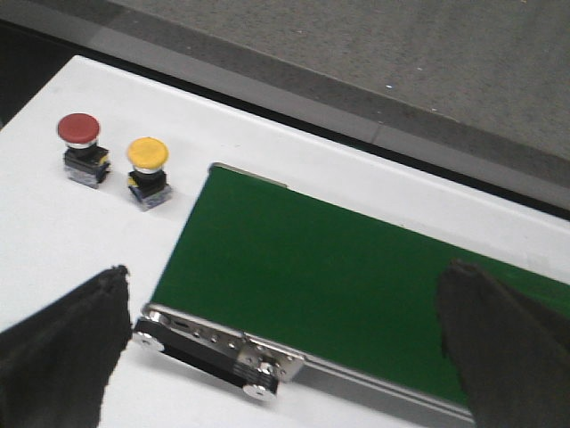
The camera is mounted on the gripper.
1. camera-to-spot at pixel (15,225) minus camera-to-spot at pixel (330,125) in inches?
-6.0 inches
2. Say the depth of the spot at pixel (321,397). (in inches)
15.3 inches
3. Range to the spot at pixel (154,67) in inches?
22.9 inches
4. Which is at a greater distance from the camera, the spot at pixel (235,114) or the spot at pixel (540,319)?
The spot at pixel (235,114)
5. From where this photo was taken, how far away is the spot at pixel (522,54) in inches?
25.3 inches
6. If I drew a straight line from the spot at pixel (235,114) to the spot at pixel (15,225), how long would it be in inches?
11.1 inches
